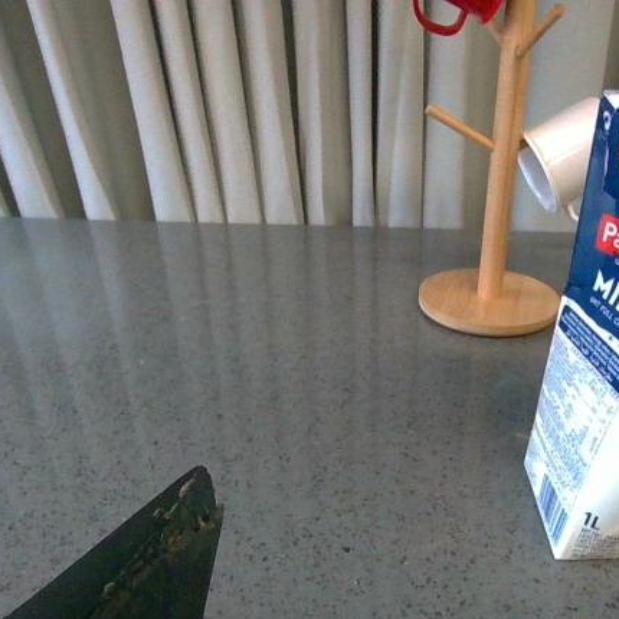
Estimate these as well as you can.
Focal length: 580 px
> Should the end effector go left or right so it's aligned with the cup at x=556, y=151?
Right.
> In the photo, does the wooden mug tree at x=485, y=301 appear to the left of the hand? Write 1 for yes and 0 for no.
0
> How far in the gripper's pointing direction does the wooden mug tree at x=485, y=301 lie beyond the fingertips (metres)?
Roughly 0.385 metres ahead of the tips.
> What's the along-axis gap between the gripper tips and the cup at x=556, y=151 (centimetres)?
About 37.3 centimetres, forward only.
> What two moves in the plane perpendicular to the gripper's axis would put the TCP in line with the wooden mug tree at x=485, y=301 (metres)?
Move 0.073 metres right and 0.145 metres down.
